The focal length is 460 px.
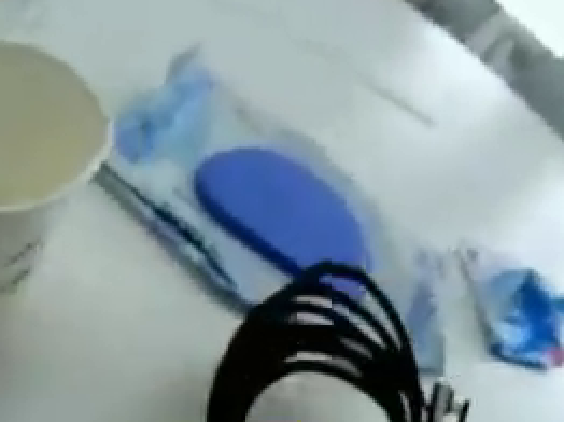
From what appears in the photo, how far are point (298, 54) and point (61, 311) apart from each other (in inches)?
13.31

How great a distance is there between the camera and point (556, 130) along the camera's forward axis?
2.614 m

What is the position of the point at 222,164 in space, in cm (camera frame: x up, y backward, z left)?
(2.4, -24.0, 3.1)

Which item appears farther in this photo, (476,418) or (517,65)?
(517,65)

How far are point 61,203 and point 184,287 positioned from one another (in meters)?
0.102

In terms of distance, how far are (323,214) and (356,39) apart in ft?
1.214

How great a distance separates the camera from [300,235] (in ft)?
0.794

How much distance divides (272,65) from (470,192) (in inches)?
9.58

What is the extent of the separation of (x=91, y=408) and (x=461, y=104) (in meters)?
0.667

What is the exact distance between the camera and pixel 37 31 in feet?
0.814

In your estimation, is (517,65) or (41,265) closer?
(41,265)

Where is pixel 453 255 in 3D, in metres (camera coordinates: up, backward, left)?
(-0.034, -0.355, -0.140)

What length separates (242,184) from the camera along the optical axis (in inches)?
9.44

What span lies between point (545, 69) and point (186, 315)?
11.258ft

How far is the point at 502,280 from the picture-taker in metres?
0.320

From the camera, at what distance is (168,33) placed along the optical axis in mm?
324

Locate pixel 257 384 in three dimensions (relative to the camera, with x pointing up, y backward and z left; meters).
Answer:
(-0.052, -0.130, 0.006)

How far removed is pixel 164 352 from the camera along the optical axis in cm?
17.4

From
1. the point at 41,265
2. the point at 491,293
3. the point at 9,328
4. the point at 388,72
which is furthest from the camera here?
the point at 388,72

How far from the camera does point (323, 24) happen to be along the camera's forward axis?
1.712ft

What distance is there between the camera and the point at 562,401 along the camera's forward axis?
0.340 metres

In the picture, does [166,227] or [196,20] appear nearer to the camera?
[166,227]

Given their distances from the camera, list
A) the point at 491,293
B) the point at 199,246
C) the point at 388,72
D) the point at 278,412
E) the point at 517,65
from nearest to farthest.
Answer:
the point at 278,412
the point at 199,246
the point at 491,293
the point at 388,72
the point at 517,65
